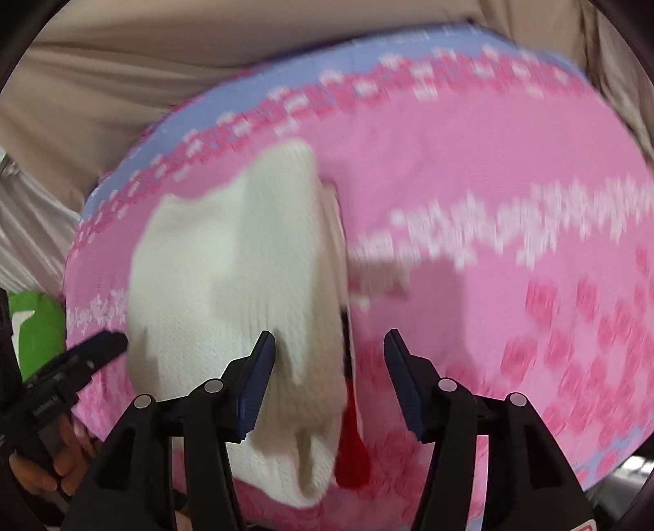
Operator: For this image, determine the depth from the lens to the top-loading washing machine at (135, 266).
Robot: This photo doesn't show any top-loading washing machine.
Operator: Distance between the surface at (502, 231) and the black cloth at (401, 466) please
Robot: This image doesn't seem to have a black cloth in it.
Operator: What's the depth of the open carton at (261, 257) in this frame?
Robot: There isn't an open carton in this view.
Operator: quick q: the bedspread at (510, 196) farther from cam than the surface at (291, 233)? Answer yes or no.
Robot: Yes
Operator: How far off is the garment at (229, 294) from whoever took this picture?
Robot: 6.4 inches
